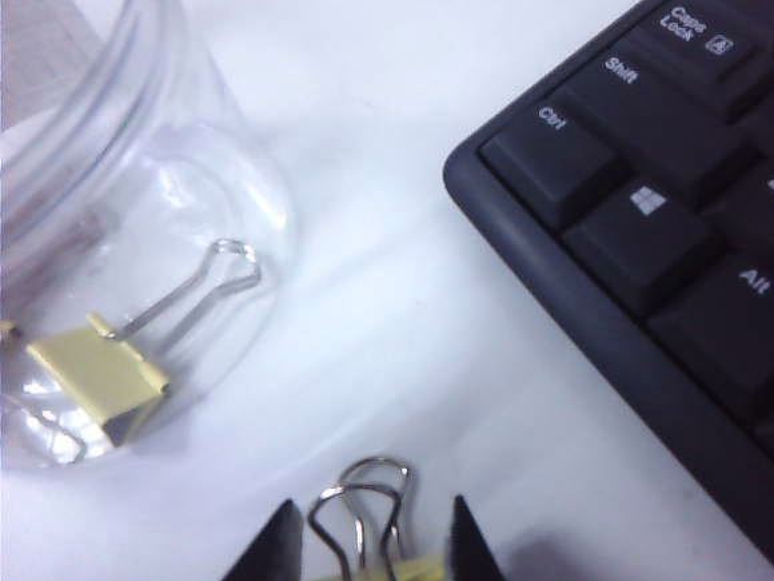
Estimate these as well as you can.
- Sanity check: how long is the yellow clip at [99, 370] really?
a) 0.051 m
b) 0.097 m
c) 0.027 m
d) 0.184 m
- c
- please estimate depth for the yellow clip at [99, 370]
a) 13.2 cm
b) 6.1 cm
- a
